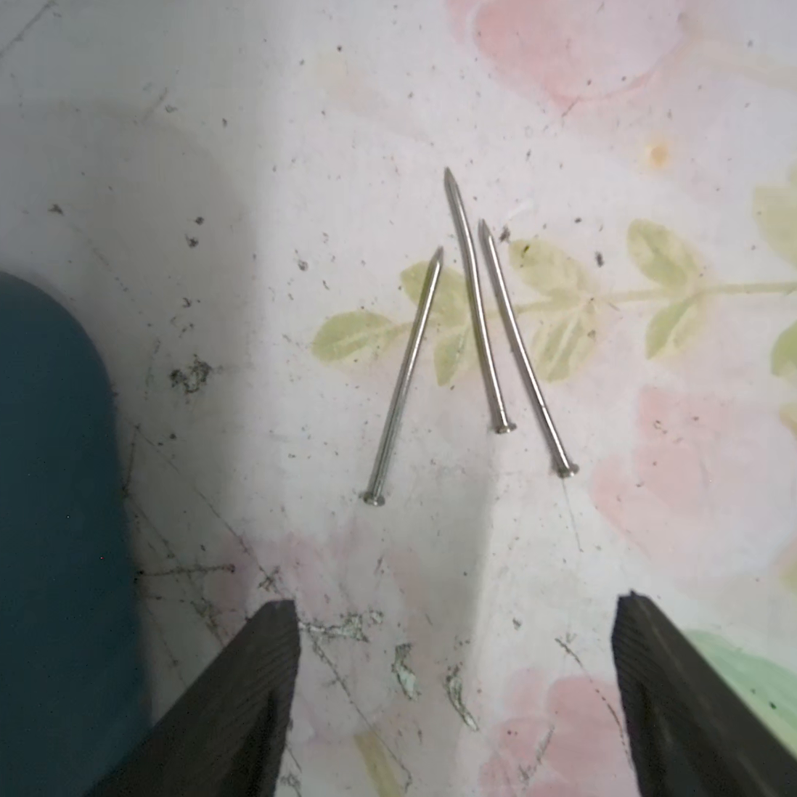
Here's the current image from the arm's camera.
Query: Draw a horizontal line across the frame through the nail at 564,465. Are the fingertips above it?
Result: No.
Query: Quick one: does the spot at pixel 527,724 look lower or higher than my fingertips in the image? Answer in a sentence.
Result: The spot at pixel 527,724 is lower in the image.
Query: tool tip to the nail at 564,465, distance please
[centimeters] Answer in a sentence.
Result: Measured from the fingertips, the nail at 564,465 is 6.4 cm away.
